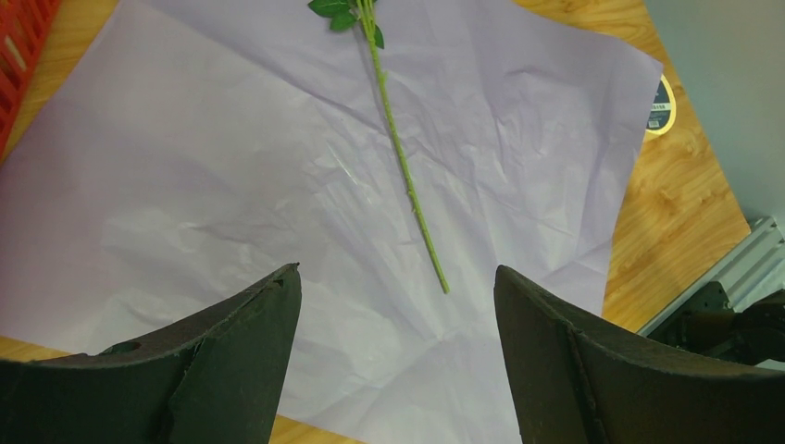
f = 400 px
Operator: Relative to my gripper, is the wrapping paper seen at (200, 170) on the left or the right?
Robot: left
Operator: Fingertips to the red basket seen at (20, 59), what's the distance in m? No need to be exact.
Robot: 0.32
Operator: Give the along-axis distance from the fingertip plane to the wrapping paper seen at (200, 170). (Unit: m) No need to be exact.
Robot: 0.16
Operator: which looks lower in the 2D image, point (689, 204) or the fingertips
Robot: the fingertips
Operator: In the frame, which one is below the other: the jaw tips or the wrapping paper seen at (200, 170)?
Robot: the jaw tips
